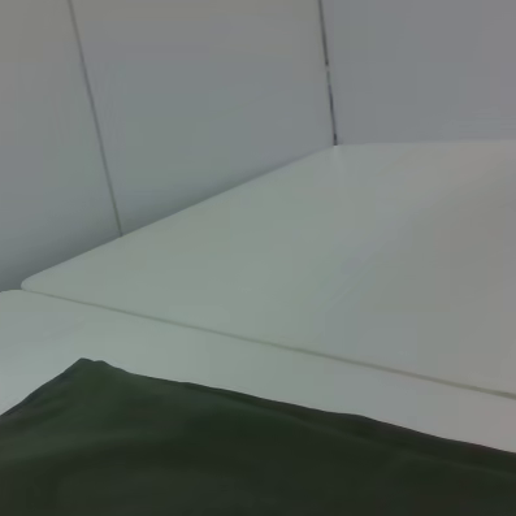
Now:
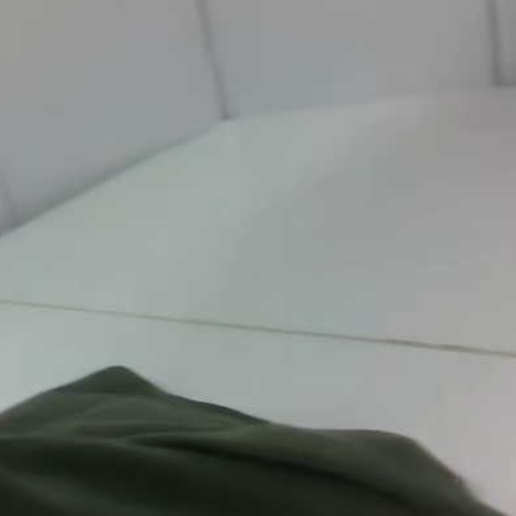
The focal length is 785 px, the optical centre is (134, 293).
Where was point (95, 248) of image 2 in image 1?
[198, 265]
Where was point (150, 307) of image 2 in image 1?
[251, 329]
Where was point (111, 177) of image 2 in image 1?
[216, 194]
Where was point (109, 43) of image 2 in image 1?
[227, 63]
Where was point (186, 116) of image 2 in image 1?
[296, 138]
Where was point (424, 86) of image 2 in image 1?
out of view
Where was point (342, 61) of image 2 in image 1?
[463, 95]
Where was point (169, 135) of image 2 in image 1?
[277, 156]
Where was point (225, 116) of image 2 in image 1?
[336, 141]
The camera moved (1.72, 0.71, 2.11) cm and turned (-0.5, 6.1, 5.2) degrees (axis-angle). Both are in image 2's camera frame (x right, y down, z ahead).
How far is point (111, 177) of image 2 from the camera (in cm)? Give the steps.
In image 1: (216, 194)
Lens distortion: small
With the camera's turn undone = (216, 194) rotated by (0.5, -6.1, -5.2) degrees = (123, 184)
Shift in x = 123 - 111 = 12 px
Pixels from centre = 123 - 134 = -11 px
Depth = (focal length * move right - pixels from centre * move ahead) / shift = (785 * 1.72 - (-11) * 2.11) / 12 = (1350.2 - (-23.21)) / 12 = 1373.41 / 12 = 114.5 cm
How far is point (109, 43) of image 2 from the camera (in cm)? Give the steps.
In image 1: (227, 63)
Lens distortion: small
With the camera's turn undone = (227, 63) rotated by (0.5, -6.1, -5.2) degrees = (122, 53)
Shift in x = 122 - 109 = 13 px
Pixels from centre = 122 - 134 = -12 px
Depth = (focal length * move right - pixels from centre * move ahead) / shift = (785 * 1.72 - (-12) * 2.11) / 13 = (1350.2 - (-25.32)) / 13 = 1375.52 / 13 = 105.8 cm
